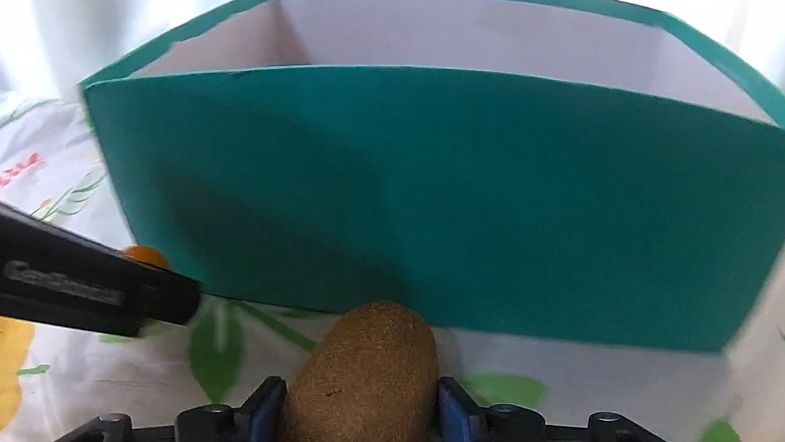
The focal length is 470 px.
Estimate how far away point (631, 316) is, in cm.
16.3
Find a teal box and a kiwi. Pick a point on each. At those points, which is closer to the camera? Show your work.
Teal box: pixel (485, 156), depth ≈ 13.4 cm
Kiwi: pixel (356, 415), depth ≈ 10.8 cm
Depths: 10.8 < 13.4
Closer to the camera: kiwi
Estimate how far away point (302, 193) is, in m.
0.159
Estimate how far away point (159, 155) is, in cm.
16.2
